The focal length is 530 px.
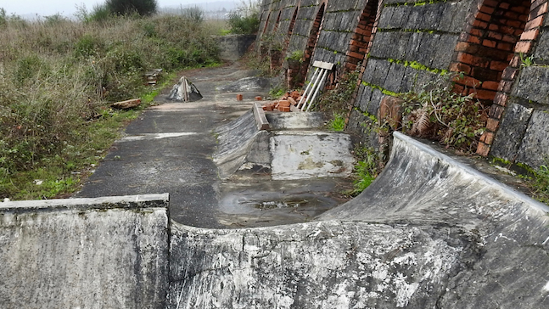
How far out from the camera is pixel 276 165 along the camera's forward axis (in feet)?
21.4

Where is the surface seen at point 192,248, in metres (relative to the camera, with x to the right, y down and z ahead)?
(-0.48, 0.54, 3.00)

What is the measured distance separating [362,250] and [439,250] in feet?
1.32

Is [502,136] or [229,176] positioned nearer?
[502,136]

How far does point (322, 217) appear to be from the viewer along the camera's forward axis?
4.74 metres

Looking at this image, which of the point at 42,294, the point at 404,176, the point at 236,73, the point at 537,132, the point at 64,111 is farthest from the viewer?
the point at 236,73

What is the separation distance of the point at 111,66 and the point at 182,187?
7.97 meters

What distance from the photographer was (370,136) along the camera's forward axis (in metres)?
6.40

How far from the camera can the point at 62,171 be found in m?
6.67

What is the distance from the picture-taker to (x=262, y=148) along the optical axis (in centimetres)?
662

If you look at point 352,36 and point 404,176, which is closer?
point 404,176

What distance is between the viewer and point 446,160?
4.02m

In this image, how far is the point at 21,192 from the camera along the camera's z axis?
5.66 metres

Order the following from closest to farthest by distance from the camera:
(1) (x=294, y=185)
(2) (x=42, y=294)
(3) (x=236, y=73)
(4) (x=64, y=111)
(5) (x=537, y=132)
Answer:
1. (2) (x=42, y=294)
2. (5) (x=537, y=132)
3. (1) (x=294, y=185)
4. (4) (x=64, y=111)
5. (3) (x=236, y=73)

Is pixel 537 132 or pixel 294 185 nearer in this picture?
pixel 537 132

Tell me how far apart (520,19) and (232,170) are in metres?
3.46

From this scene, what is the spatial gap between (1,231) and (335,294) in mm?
1877

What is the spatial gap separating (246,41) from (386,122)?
1917cm

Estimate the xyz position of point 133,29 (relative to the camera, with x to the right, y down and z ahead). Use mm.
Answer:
(-5690, -5005, 21241)

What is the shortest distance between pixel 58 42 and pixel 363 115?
37.7 feet

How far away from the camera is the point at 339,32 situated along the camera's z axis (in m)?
9.70

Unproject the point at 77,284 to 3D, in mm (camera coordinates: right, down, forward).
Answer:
(-1080, 714, 2801)

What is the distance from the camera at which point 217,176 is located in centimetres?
664
